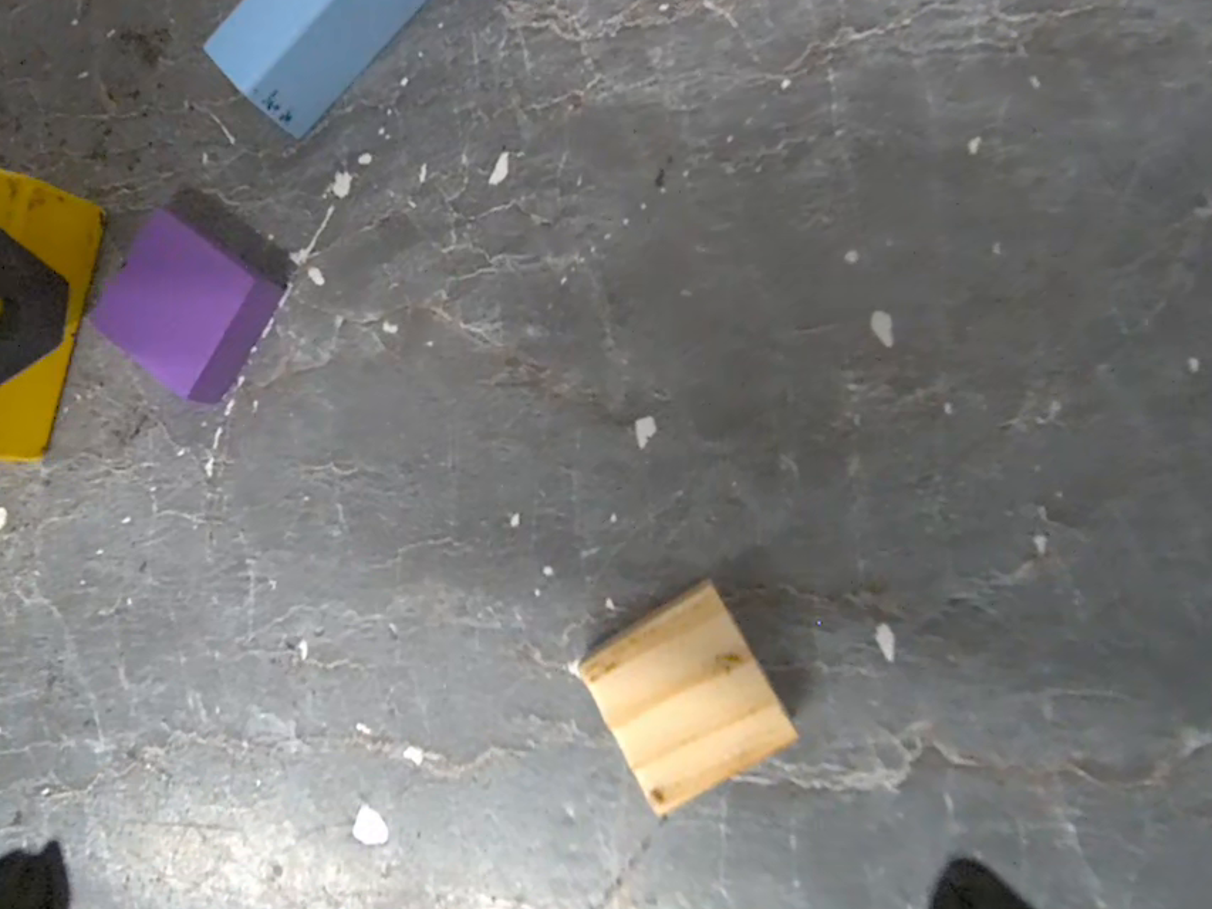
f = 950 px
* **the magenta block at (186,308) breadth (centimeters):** 3.3
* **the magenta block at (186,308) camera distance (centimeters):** 20.5
